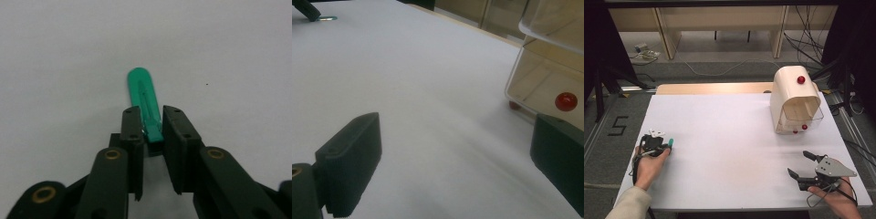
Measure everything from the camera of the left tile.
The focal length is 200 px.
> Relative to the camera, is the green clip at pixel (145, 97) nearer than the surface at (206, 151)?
no
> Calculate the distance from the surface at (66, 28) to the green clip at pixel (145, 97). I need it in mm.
approx. 88 millimetres
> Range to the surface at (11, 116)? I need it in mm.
approx. 126 millimetres
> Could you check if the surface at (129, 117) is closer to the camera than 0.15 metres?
yes
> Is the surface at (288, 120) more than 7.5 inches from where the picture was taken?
no
